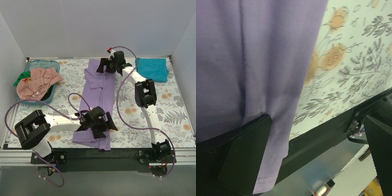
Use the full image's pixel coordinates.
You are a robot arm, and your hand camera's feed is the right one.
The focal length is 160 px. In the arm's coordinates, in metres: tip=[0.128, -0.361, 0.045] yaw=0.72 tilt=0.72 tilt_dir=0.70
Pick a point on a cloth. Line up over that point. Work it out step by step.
Cloth: at (251, 61)
Spot straight below the gripper: (300, 104)
Error right in the image ≈ -0.029 m
Error up in the image ≈ 0.063 m
Image right, in the arm's axes = (cos(yaw), sin(yaw)) = (cos(0.72), sin(0.72)) = (0.752, 0.659)
Image up, in the arm's axes = (-sin(yaw), cos(yaw)) = (-0.659, 0.752)
Move = error right · image right + error up · image up = -0.029 · (0.752, 0.659) + 0.063 · (-0.659, 0.752) = (-0.063, 0.028) m
Goal = tip + move = (0.128, -0.361) + (-0.063, 0.028) = (0.065, -0.333) m
Distance to move = √((-0.063)² + 0.028²) = 0.069 m
Lined up already (within 0.02 m)? 0.069 ≥ 0.02, so no
